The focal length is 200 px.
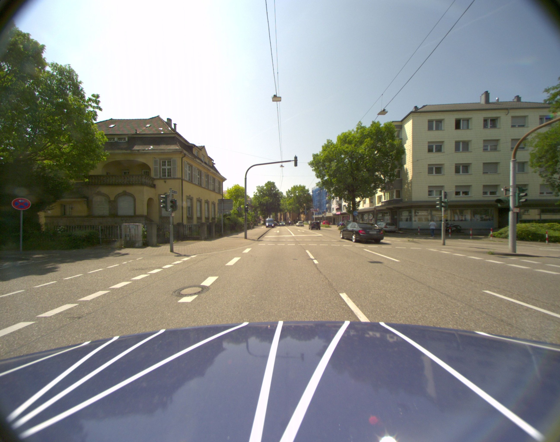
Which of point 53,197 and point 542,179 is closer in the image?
point 53,197

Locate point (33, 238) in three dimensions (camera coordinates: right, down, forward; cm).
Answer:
(-1452, 88, 1153)

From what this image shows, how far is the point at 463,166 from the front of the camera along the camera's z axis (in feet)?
82.4

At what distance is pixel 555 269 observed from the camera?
7432 mm

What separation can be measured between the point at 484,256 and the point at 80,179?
95.9 feet

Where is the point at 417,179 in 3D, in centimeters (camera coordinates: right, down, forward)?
(1746, -563, 2513)

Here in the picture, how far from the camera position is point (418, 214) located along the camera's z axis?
3133cm

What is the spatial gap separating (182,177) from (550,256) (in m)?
27.8

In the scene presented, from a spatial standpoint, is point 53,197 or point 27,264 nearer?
point 27,264

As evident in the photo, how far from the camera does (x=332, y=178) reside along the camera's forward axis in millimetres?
25253

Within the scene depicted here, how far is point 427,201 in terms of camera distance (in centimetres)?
2511

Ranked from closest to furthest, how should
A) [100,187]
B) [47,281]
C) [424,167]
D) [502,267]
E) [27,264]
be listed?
[47,281] < [502,267] < [27,264] < [100,187] < [424,167]

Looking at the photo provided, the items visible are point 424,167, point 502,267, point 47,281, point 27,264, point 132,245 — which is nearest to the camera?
point 47,281

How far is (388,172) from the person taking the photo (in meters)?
24.4

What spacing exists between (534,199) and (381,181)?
59.3 feet

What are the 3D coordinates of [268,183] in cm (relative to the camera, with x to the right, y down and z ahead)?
(-445, -1416, 6984)

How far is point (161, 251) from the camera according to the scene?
37.5 feet

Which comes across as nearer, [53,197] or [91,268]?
[91,268]

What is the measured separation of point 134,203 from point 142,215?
135 cm

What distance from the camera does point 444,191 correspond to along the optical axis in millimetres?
25199

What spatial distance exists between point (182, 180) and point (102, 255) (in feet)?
37.7

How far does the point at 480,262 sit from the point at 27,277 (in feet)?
56.8

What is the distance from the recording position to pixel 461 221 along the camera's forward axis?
25.0m
